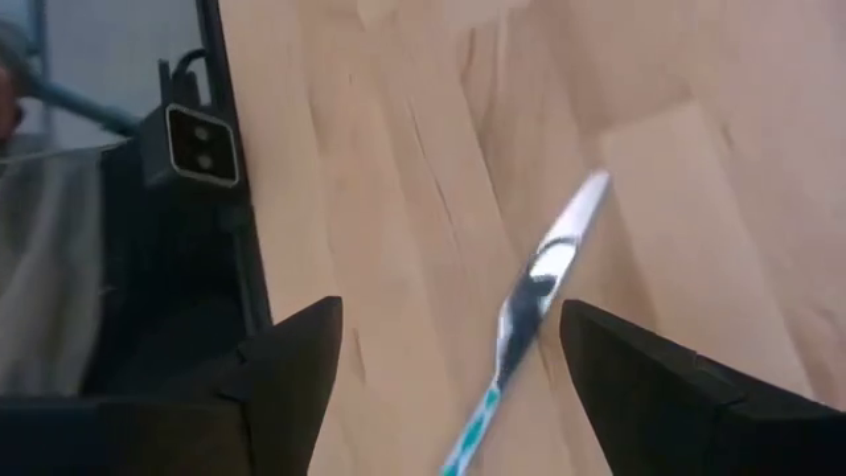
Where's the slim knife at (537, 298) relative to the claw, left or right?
right
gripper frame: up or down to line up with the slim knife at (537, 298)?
down
